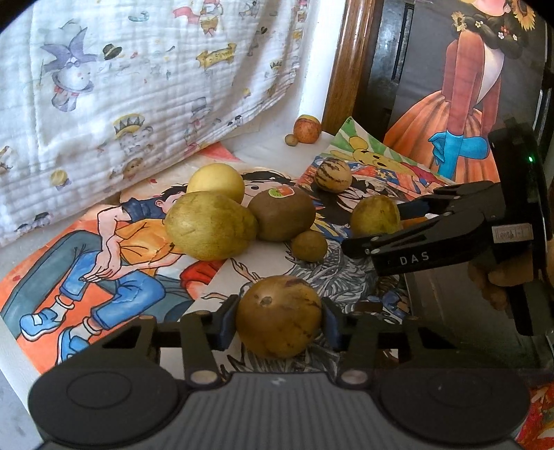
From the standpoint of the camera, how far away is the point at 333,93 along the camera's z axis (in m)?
0.58

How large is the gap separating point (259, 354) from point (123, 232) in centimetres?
16.7

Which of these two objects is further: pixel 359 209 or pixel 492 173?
pixel 492 173

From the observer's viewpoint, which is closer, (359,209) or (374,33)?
(359,209)

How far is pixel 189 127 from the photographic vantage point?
0.27 meters

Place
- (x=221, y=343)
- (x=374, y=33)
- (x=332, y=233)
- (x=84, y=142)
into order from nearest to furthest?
1. (x=221, y=343)
2. (x=84, y=142)
3. (x=332, y=233)
4. (x=374, y=33)

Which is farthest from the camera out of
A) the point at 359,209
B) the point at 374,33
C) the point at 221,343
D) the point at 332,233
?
the point at 374,33

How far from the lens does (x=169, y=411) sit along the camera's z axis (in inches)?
1.71

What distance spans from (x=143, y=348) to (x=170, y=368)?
0.06m

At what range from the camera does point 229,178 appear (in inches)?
9.05

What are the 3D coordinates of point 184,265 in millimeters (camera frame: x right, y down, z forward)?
(-75, 20, 193)

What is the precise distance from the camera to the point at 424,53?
1.897 feet

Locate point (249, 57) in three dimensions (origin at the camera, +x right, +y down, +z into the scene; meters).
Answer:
(-0.047, -0.286, 0.326)

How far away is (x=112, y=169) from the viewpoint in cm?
18.9

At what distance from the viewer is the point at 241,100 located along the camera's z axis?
35.5 cm

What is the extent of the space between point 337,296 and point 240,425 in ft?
0.52

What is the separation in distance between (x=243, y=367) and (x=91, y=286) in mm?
123

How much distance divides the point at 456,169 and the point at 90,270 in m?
1.04

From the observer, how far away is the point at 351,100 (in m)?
0.58

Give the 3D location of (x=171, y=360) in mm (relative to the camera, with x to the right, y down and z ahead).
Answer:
(-58, 66, 121)

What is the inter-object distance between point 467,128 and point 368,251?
859 mm

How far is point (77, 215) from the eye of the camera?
0.19 metres

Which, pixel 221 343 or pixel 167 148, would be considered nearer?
pixel 221 343
